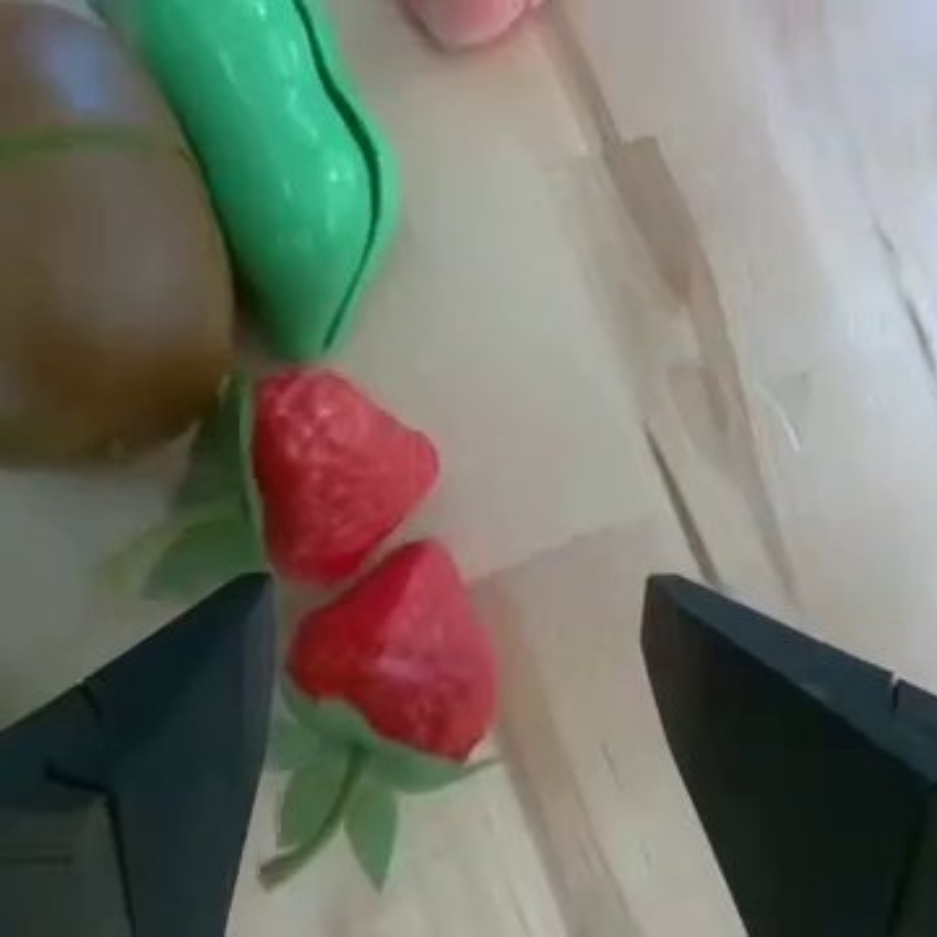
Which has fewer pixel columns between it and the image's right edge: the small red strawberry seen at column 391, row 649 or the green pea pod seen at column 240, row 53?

the small red strawberry

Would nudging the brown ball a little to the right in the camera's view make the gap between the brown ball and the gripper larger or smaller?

smaller

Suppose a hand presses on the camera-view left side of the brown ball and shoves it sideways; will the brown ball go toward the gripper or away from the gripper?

toward the gripper

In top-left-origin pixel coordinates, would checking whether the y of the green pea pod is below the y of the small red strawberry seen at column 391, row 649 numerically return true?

yes

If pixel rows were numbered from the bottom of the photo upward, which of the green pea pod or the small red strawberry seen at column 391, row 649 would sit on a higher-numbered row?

the green pea pod

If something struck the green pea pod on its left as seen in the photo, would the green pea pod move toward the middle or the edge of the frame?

the middle

